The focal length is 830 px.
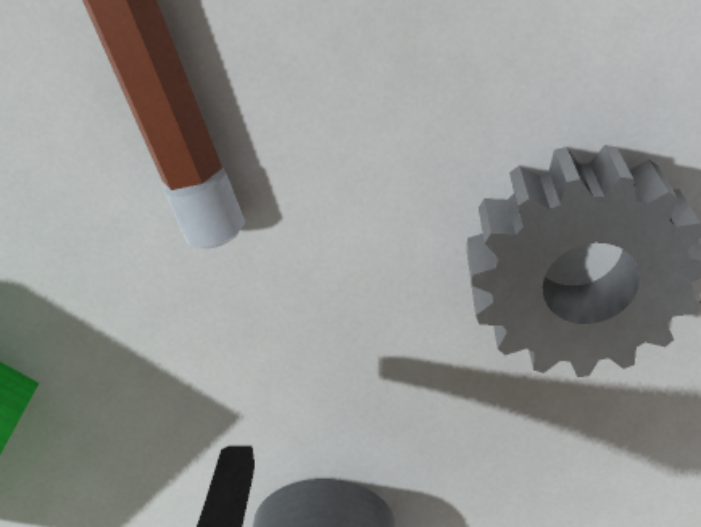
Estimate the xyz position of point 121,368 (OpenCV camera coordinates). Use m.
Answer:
(-0.039, 0.018, 0.148)

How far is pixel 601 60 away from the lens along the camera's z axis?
4.49 inches

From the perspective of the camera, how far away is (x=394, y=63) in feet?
0.381

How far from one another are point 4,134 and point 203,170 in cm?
3.0

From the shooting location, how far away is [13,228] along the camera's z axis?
0.438 feet

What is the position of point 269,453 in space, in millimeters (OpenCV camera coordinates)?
(-15, 36, 158)

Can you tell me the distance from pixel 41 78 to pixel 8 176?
0.68 inches

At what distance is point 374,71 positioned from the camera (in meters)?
0.117

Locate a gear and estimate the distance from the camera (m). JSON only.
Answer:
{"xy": [568, 223], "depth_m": 0.116}

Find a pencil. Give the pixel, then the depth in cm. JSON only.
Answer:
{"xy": [132, 33], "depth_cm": 10.7}

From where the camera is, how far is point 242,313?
0.140 metres

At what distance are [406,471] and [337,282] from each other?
4.5 centimetres

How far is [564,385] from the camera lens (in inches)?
5.76

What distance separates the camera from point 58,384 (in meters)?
0.150

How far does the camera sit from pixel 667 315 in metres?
0.124
